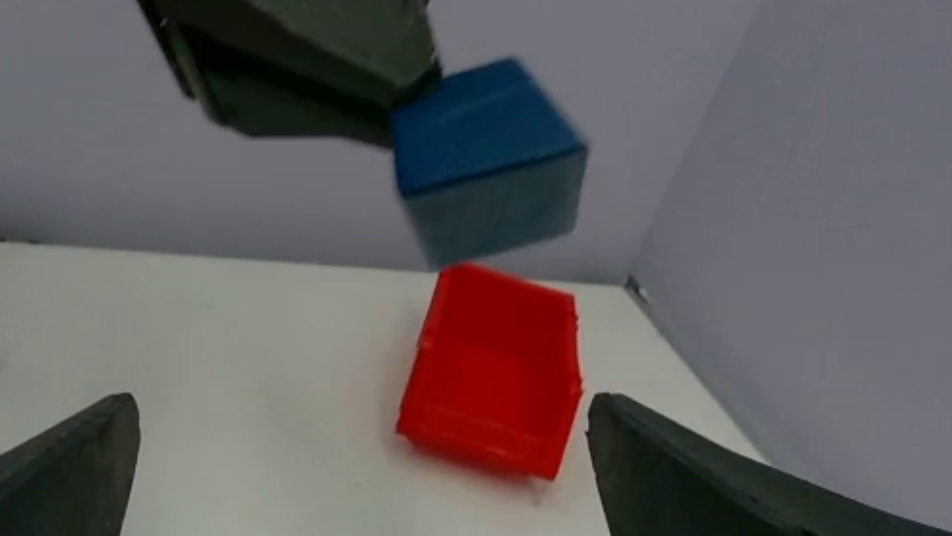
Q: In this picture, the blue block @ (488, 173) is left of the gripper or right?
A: Right, no doubt.
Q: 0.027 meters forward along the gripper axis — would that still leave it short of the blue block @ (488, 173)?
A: No.
